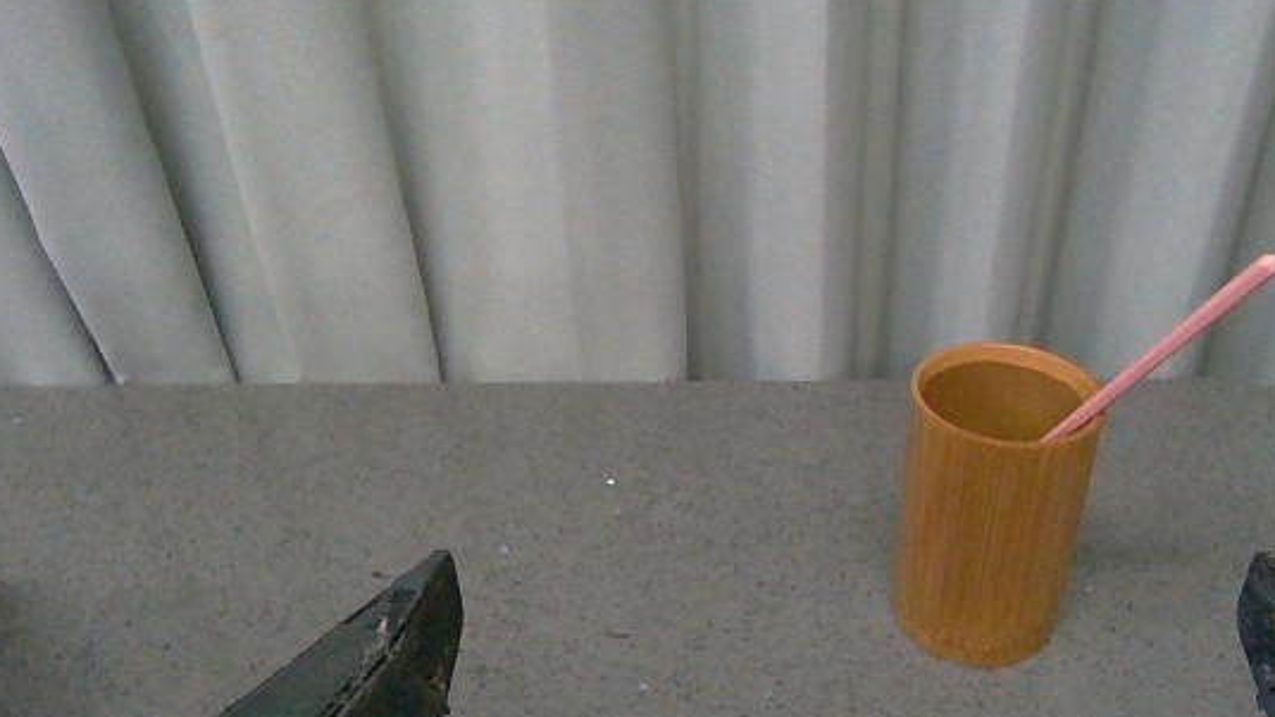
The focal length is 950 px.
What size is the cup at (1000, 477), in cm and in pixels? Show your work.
Real size ≈ 14.8 cm
Edge pixels: (986, 666), (1011, 346)
Size in the image = √((1011 - 986)² + (666 - 346)²) = 321 px
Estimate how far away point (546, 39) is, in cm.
52.2
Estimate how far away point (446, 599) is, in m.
0.095
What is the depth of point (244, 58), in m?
0.520
